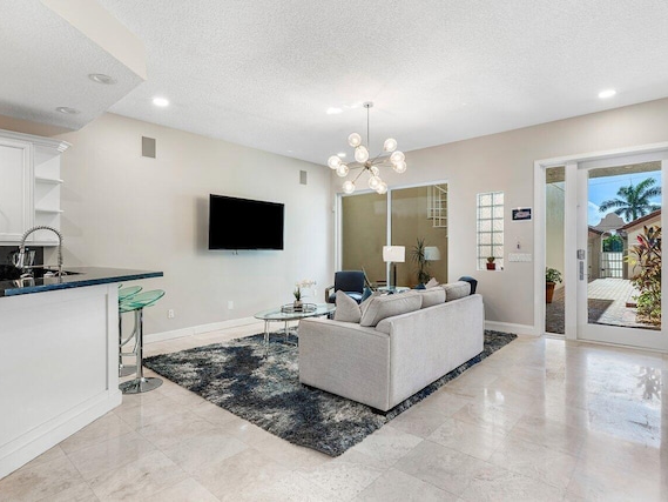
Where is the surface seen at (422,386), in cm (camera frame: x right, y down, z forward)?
(73, 112, 307)

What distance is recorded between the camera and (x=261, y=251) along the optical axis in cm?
620

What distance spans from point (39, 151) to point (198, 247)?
218 cm

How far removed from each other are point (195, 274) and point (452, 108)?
13.4 ft

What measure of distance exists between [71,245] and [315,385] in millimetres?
3243

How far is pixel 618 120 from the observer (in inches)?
178

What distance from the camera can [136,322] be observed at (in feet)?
10.9

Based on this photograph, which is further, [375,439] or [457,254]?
[457,254]

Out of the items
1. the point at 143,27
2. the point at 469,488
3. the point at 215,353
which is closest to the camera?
the point at 469,488

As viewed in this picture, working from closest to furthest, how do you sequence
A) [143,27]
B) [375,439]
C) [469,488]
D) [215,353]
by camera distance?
[469,488] → [375,439] → [143,27] → [215,353]

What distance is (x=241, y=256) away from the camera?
5934 millimetres

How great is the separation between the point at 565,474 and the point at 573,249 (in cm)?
373

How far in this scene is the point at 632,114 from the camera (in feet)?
14.5

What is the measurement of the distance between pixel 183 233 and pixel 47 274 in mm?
2151

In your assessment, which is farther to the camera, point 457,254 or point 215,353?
point 457,254

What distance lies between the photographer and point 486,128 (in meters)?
5.24

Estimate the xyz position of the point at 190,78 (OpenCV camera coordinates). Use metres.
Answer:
(-1.42, -1.71, 3.64)

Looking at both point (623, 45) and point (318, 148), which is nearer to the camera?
point (623, 45)

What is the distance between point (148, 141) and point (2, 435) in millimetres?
3791

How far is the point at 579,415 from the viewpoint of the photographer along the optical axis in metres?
2.69

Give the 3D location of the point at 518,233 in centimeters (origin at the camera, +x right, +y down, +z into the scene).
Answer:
(263, -25, 527)

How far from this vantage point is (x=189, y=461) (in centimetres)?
213

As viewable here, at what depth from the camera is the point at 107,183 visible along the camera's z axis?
446cm
